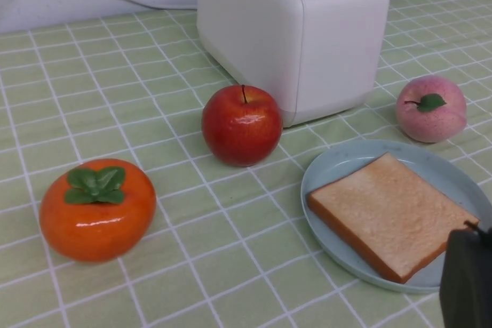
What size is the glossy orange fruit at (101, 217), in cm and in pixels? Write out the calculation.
Real size ≈ 7.6 cm
Opposite edges: (76, 167), (120, 255)
Size in the image = √((120 - 76)² + (255 - 167)²) = 98 px
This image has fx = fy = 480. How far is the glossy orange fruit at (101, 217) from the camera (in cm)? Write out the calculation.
Distance = focal length × real size / size in the image = 480 × 7.6 / 98 = 37.2 cm
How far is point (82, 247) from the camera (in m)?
0.345
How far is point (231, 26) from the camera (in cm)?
54.8
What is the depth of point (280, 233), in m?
0.426
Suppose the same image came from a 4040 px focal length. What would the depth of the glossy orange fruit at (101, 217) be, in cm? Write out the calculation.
Distance = focal length × real size / size in the image = 4040 × 7.6 / 98 = 313.3 cm
